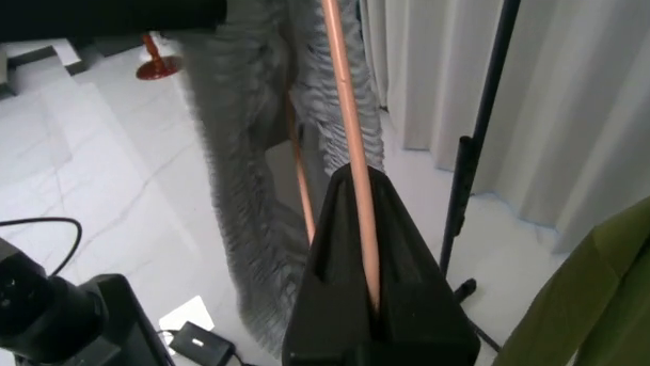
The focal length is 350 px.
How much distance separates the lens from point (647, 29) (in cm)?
81.5

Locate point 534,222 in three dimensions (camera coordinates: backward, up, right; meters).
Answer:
(-1.347, -0.156, 0.830)

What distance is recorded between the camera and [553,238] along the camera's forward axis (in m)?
1.30

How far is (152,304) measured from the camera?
4.229 ft

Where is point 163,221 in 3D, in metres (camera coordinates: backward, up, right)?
(-1.592, -0.177, -0.743)

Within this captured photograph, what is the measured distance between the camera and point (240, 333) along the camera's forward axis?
1174 millimetres

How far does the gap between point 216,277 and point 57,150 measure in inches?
62.20

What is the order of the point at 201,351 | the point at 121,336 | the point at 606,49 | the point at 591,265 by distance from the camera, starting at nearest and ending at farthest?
the point at 591,265 < the point at 121,336 < the point at 606,49 < the point at 201,351

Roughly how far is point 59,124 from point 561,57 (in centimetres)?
288.7

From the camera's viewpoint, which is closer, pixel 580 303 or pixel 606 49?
pixel 580 303

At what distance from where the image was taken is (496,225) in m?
1.38

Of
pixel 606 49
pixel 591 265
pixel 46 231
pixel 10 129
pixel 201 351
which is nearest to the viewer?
pixel 591 265

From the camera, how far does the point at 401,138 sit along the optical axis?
1.72 meters

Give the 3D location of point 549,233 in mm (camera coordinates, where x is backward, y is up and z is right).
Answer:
(-1316, -195, 870)

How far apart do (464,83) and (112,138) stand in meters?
2.04

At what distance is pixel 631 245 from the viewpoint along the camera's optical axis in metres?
0.33

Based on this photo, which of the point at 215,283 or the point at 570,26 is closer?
the point at 570,26

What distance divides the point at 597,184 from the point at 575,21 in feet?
1.61

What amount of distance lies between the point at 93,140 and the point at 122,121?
8.43 inches

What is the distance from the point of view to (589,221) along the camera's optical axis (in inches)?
44.70

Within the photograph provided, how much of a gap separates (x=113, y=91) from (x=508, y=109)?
2668mm

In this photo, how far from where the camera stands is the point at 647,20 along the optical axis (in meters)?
0.81

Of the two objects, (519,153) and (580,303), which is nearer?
(580,303)
